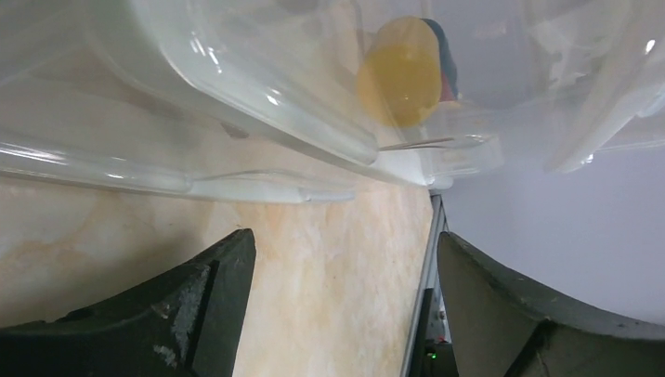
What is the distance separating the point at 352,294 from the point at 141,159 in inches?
7.23

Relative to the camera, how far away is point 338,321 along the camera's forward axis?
25.3cm

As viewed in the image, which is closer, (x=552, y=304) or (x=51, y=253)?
(x=552, y=304)

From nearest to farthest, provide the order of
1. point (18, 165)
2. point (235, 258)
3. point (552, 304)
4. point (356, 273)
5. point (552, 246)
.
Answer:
point (552, 304) → point (18, 165) → point (235, 258) → point (356, 273) → point (552, 246)

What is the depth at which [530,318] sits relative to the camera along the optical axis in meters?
0.071

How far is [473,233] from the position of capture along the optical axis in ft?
2.218

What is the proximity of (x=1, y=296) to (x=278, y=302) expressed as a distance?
0.384 ft

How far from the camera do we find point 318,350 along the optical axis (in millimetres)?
224

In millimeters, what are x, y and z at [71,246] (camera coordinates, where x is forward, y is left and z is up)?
(110, 71, -16)

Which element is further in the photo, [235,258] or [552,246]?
[552,246]

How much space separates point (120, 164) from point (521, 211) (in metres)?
0.626

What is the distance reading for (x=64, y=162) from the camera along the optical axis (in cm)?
11.1

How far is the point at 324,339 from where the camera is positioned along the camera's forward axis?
9.15 inches

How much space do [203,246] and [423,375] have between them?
11.60 inches

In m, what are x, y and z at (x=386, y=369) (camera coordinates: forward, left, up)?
(0.321, -0.044, -0.145)

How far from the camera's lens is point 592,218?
0.600 m

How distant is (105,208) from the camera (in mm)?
121

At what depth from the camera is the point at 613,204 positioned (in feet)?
1.911

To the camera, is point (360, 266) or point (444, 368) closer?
point (360, 266)

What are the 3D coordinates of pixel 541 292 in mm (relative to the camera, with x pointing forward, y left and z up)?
(85, -45, -22)

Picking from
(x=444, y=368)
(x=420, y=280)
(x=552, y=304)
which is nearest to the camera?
(x=552, y=304)

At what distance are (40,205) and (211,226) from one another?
2.52 inches

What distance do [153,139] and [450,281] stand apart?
0.362ft
